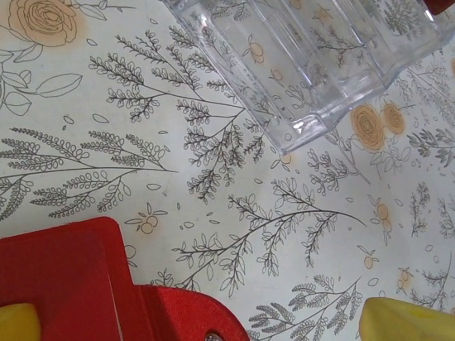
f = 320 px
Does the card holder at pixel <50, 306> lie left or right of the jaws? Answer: Left
